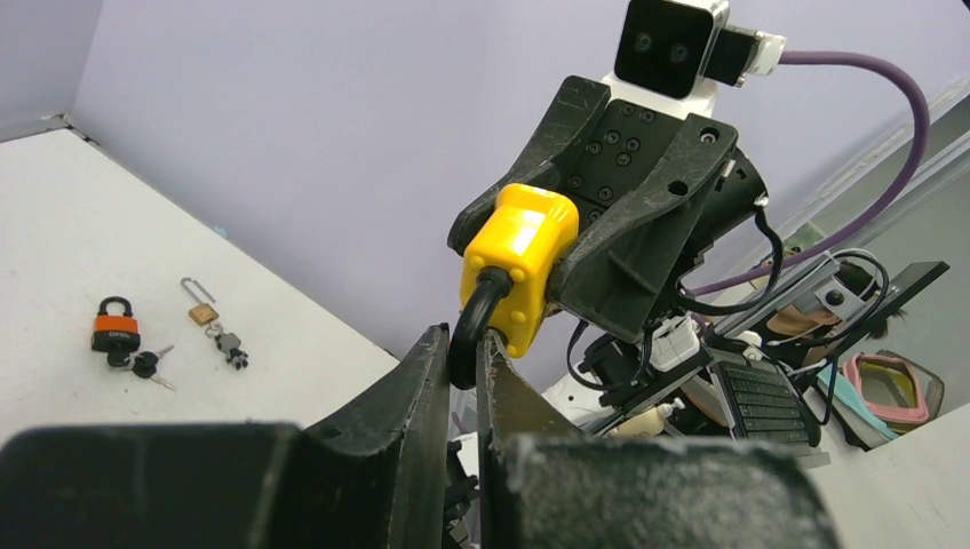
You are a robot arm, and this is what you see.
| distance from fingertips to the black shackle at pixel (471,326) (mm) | 15 |
